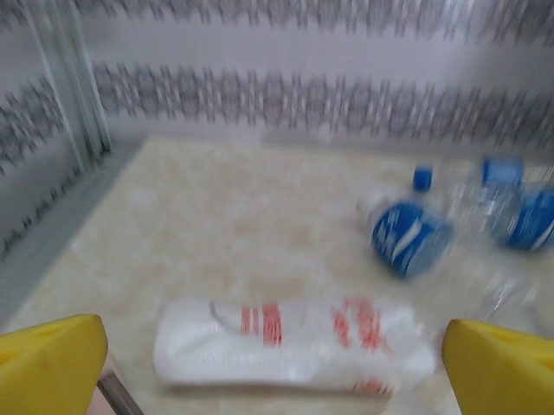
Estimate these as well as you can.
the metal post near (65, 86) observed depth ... 45.2 cm
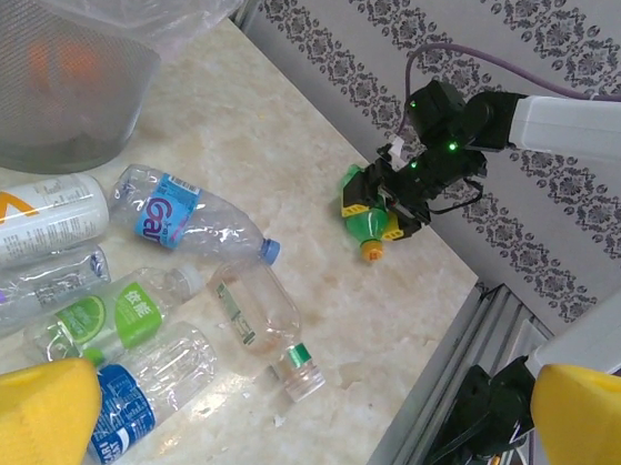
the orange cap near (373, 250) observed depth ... 62.2 cm
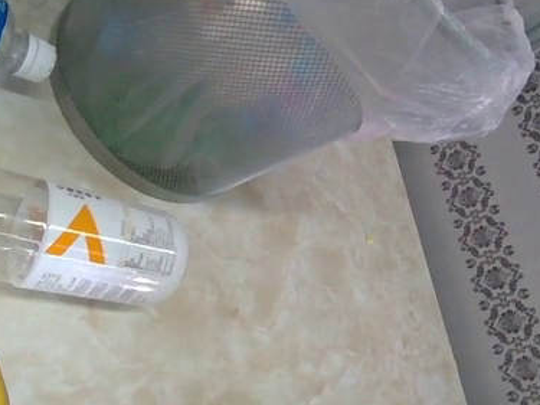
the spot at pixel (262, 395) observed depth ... 48.0 cm
